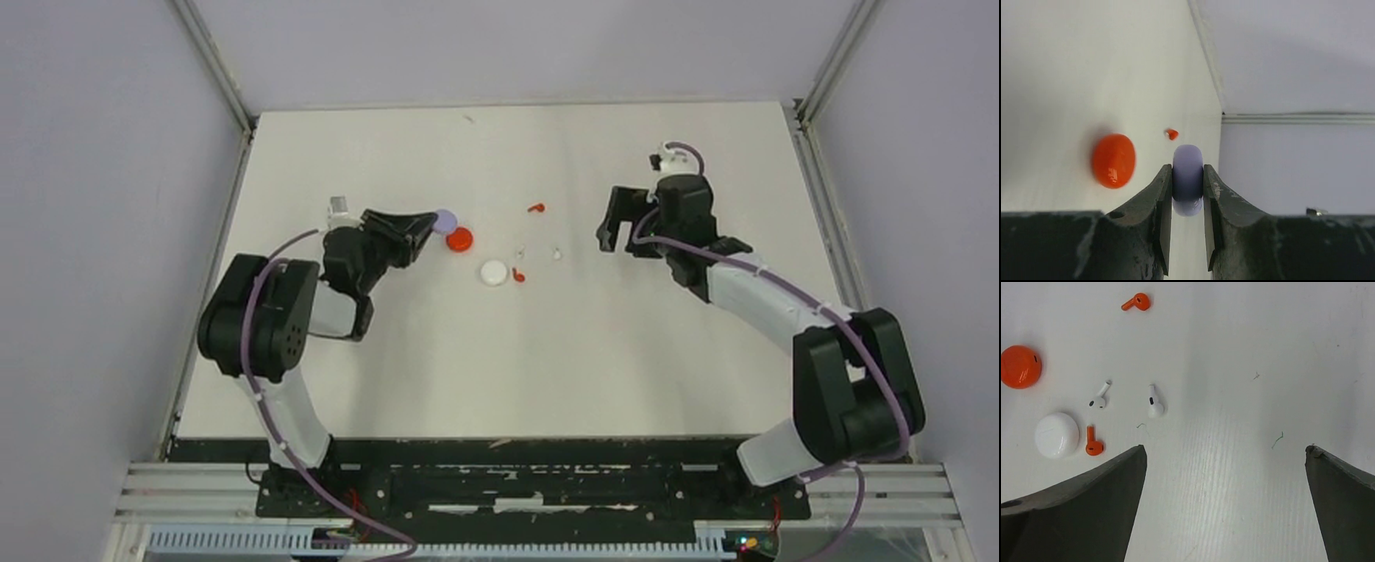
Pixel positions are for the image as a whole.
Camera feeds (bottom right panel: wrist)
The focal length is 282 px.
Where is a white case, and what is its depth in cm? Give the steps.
Pixel: (1056, 434)
Edge pixels: (1035, 444), (1077, 427)
Apparent size = sqrt((1077 - 1035)**2 + (444 - 427)**2) = 45 px
True size ~ 4.7 cm
Distance = focal length * true size / apparent size = 282 * 4.7 / 45 = 29.5 cm
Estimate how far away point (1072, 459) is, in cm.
30.2
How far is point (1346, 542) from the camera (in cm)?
9.9
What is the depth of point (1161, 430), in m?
0.273
